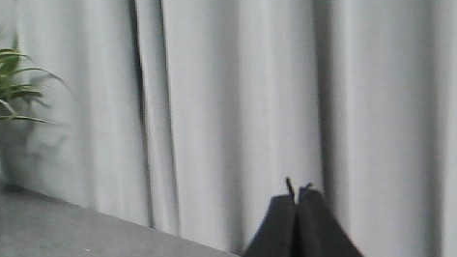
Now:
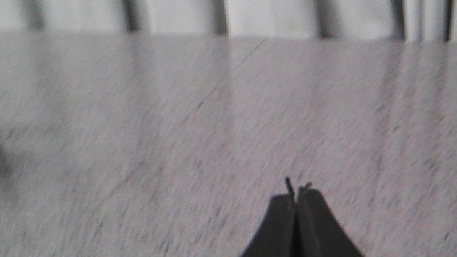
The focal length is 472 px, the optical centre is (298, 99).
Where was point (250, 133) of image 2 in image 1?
out of view
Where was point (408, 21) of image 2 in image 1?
out of view
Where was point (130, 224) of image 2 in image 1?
out of view
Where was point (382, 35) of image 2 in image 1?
out of view
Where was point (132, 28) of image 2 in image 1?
out of view
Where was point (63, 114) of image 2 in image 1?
out of view
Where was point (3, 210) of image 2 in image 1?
out of view
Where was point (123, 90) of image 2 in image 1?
out of view
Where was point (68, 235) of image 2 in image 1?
out of view
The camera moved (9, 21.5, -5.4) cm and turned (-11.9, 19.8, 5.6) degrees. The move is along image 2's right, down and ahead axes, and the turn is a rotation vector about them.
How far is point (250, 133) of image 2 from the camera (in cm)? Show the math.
In image 1: out of view, so can't triangulate
Depth by eye ≈ 38.0 cm
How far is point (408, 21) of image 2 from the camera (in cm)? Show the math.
In image 1: out of view, so can't triangulate
Depth by eye ≈ 63.0 cm
